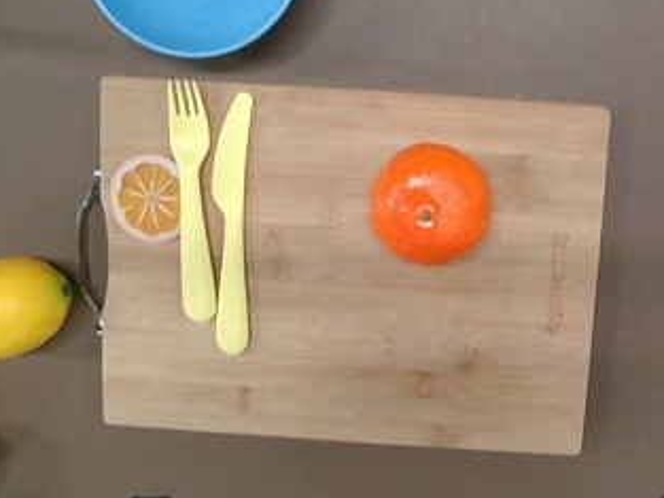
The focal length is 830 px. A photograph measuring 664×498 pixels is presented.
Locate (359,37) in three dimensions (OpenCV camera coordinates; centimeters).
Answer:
(1.9, -13.8, 53.4)

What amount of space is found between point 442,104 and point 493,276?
0.386ft

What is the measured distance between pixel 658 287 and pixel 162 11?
1.205 feet

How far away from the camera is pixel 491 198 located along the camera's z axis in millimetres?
493

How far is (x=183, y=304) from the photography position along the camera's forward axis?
576mm

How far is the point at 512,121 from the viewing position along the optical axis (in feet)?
1.687

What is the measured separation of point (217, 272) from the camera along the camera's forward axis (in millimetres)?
569

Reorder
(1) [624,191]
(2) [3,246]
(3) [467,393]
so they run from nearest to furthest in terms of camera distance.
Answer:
(1) [624,191] → (3) [467,393] → (2) [3,246]

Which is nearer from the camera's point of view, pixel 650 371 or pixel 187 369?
pixel 650 371

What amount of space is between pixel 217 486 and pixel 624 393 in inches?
11.52

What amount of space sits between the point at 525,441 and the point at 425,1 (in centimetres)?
30.3

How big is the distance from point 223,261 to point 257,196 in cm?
4.9

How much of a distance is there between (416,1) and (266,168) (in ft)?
0.480

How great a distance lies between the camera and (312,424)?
1.896 feet

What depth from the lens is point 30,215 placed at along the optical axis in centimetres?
59.3

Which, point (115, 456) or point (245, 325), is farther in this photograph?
point (115, 456)

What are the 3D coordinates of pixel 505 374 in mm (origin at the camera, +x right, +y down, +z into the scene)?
(118, 84, 548)

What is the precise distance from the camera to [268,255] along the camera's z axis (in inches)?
22.09

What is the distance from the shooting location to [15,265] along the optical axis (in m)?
0.567

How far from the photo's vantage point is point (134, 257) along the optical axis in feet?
1.888

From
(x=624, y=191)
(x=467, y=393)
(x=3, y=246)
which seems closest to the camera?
(x=624, y=191)

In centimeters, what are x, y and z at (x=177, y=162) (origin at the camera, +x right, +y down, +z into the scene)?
(-9.8, -5.7, 55.4)

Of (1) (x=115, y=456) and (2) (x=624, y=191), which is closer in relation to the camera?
(2) (x=624, y=191)
